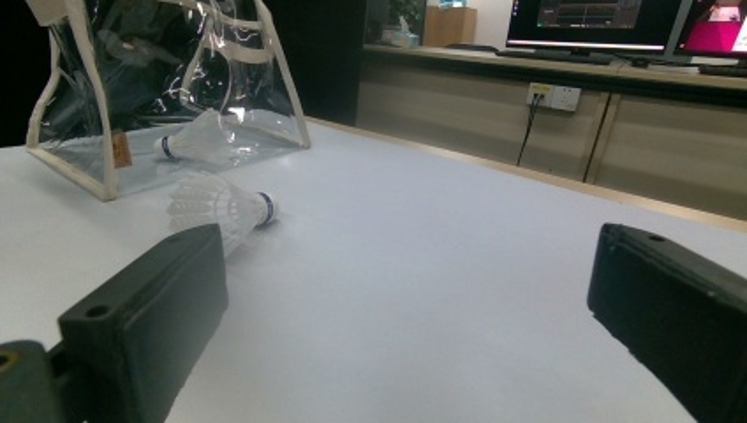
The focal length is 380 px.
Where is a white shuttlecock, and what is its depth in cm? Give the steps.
Position in the image: (208, 200)
Edge pixels: (173, 190), (253, 227)
Apparent size = sqrt((253 - 173)^2 + (227 - 190)^2) = 88 px
Physical size: about 6.1 cm
Depth = focal length * physical size / apparent size = 380 * 6.1 / 88 = 26.3 cm
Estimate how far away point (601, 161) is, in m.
1.39
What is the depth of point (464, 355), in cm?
19.9
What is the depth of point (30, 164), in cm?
40.6
